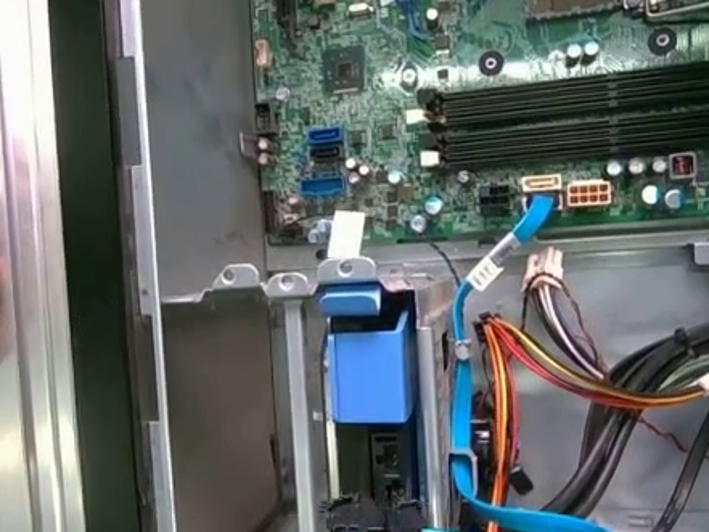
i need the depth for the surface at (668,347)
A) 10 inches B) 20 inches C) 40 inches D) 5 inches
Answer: A
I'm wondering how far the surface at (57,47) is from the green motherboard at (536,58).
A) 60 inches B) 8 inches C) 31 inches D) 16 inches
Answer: B
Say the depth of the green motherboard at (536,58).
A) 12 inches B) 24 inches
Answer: A
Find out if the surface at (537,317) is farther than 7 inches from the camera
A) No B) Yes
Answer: B
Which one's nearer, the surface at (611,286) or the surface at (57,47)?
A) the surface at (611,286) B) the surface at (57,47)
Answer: B
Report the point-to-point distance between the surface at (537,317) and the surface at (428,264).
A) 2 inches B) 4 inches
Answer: A
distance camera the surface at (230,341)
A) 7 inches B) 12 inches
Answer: B
